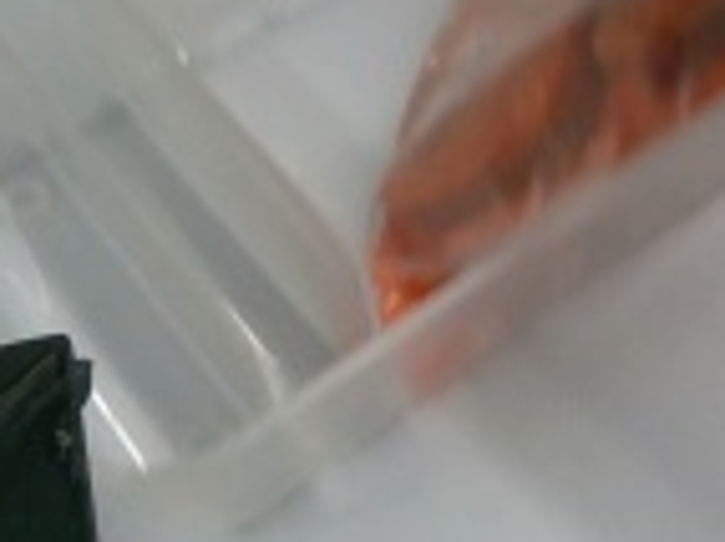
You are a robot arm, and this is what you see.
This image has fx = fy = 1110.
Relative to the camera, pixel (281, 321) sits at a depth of 11in.
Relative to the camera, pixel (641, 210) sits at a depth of 10in.
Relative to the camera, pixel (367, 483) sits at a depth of 10in.
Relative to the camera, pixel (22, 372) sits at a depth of 3in.
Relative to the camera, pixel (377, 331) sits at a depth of 8in.
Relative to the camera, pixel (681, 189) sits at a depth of 10in.
